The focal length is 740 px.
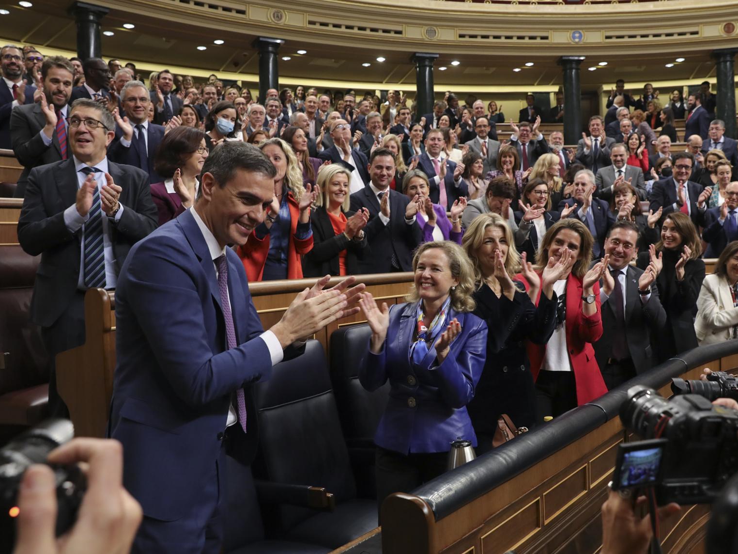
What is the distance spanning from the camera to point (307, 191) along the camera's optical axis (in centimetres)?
272

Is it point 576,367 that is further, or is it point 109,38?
point 109,38

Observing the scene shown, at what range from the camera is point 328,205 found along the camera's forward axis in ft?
9.10

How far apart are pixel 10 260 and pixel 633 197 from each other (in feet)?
9.97

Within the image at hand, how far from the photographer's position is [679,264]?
2576 mm

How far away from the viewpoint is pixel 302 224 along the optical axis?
2599 millimetres

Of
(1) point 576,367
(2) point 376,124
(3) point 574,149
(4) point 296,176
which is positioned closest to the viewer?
(1) point 576,367

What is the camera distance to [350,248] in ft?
8.89

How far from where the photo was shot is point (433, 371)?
163 cm

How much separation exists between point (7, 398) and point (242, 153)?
4.16ft

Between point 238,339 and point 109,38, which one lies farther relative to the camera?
point 109,38

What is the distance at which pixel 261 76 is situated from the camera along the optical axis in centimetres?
915

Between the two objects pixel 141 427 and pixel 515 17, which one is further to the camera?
pixel 515 17

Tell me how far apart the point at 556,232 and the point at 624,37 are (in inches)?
353

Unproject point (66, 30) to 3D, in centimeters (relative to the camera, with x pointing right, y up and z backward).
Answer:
(-360, 294, -904)

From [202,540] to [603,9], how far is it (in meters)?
10.3

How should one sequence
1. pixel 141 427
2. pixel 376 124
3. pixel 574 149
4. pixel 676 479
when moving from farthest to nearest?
1. pixel 574 149
2. pixel 376 124
3. pixel 141 427
4. pixel 676 479

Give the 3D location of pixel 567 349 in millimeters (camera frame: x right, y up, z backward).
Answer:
(586, -214, -2154)

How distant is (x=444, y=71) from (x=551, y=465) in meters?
11.0

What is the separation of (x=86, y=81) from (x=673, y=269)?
2621 millimetres

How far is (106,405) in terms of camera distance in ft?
5.08

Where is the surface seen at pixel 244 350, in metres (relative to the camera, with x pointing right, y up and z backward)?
(-0.20, -0.12, -1.21)

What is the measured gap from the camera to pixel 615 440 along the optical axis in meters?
1.78
